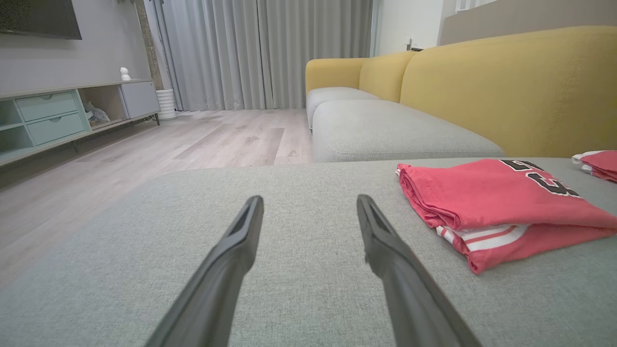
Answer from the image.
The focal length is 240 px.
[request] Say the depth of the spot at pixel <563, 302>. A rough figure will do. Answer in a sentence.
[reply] Measured from the camera, the spot at pixel <563, 302> is 0.2 m away.
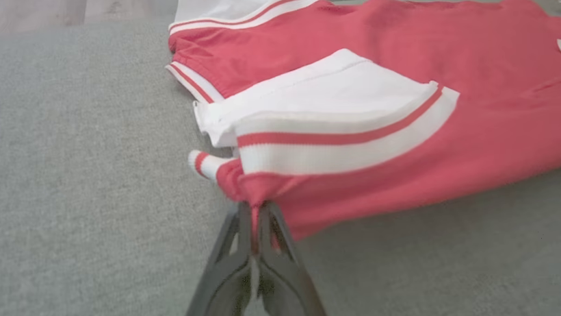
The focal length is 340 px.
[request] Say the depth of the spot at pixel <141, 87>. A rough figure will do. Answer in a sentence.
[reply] Measured from the camera, the spot at pixel <141, 87> is 0.2 m away.
